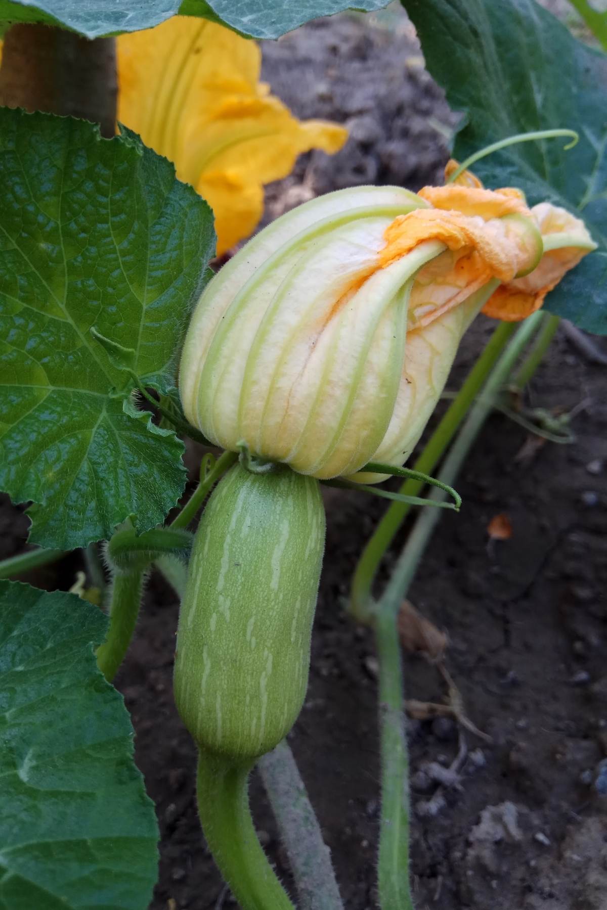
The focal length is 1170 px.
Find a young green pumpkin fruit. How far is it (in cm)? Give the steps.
Pixel: (249, 611)
Edges: (229, 759), (278, 467)
Size in the image = √((278 − 229)² + (759 − 467)²) = 296 px
True size ≈ 8.1 cm
Distance = focal length × true size / size in the image = 1170 × 8.1 / 296 = 32.0 cm
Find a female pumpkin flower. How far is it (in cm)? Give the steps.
Pixel: (357, 318)
Edges: (194, 423), (551, 209)
Size in the image = √((551 − 194)² + (423 − 209)²) = 416 px
True size ≈ 11.2 cm
Distance = focal length × true size / size in the image = 1170 × 11.2 / 416 = 31.5 cm
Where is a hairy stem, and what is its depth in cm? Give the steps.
Pixel: (424, 467)
Edges: (350, 609), (506, 322)
Size in the image = √((506 − 350)² + (609 − 322)²) = 327 px
True size ≈ 12.8 cm
Distance = focal length × true size / size in the image = 1170 × 12.8 / 327 = 45.8 cm
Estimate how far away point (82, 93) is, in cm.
40.2
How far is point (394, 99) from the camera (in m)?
0.689
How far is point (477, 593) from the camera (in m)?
0.511
